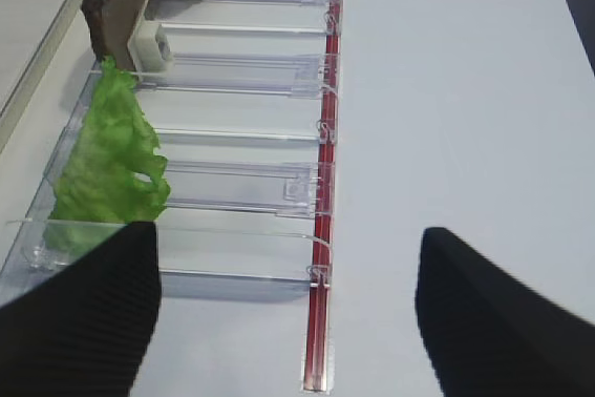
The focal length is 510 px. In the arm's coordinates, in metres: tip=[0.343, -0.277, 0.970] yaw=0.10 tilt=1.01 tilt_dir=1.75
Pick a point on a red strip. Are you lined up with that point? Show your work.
Red strip: at (321, 224)
Going straight down, the gripper lands at: (330, 395)
Gap right in the picture: about -0.001 m
Gap up in the picture: about 0.098 m
Picture right, in the arm's axes = (cos(yaw), sin(yaw)) = (cos(0.10), sin(0.10)) = (0.995, 0.100)
Picture up, in the arm's axes = (-sin(yaw), cos(yaw)) = (-0.100, 0.995)
Move = gap right * picture right + gap up * picture up = -0.001 * (0.995, 0.100) + 0.098 * (-0.100, 0.995) = (-0.011, 0.097) m
Target = tip + move = (0.343, -0.277) + (-0.011, 0.097) = (0.332, -0.180) m
Distance to move = sqrt((-0.011)^2 + 0.097^2) = 0.098 m
Lined up (within 0.02 m)? 0.098 >= 0.02, so no
